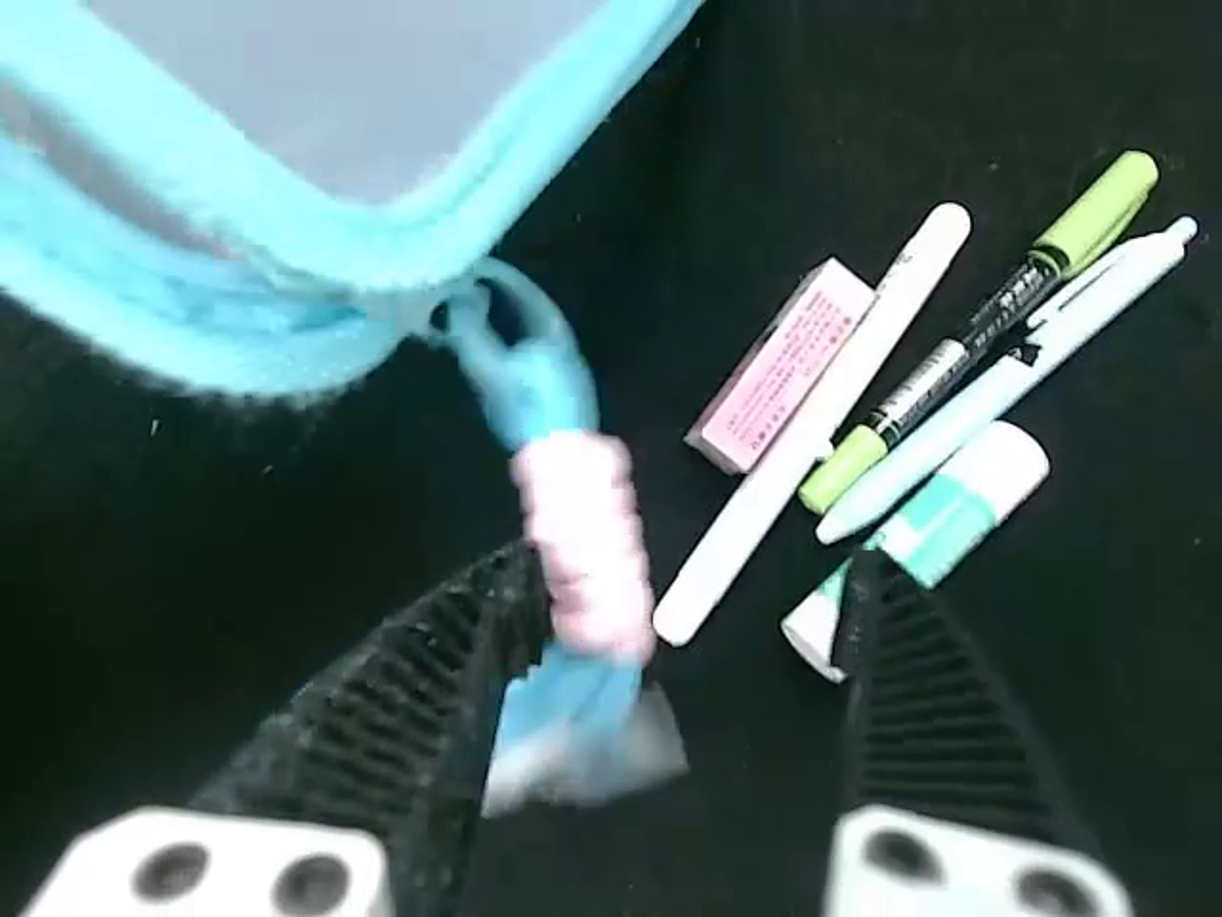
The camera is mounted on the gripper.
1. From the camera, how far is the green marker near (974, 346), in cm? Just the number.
24.1
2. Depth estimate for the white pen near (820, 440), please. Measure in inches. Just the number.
9.1
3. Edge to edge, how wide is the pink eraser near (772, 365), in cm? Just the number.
1.8
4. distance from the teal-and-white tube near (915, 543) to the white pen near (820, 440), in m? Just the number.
0.036
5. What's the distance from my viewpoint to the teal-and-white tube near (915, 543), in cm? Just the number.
22.4
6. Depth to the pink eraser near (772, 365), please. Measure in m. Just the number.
0.225
